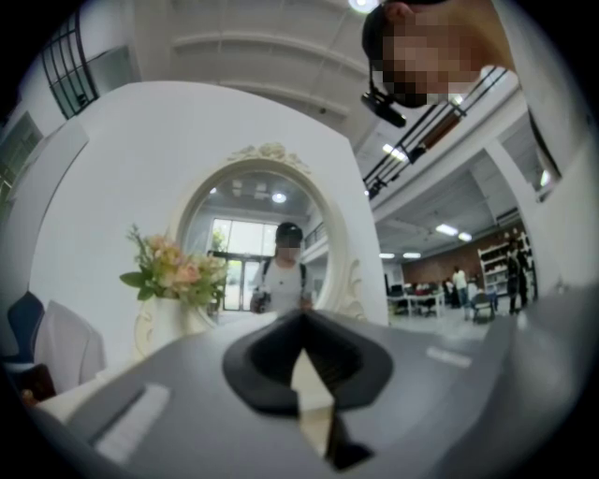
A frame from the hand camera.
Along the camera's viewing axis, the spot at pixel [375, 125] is 111.8 in out.
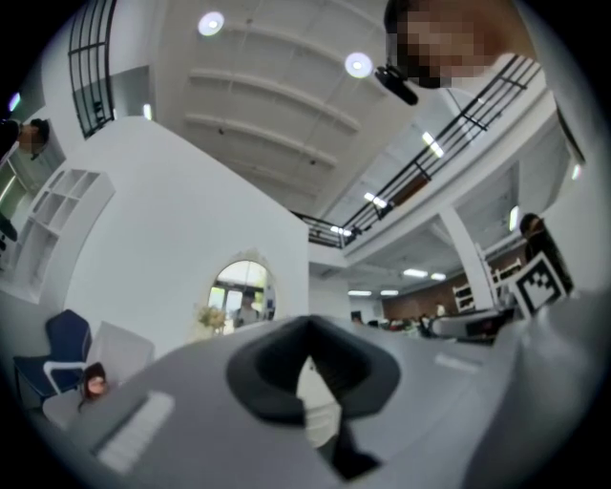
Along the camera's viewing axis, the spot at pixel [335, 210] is 223.4 in out.
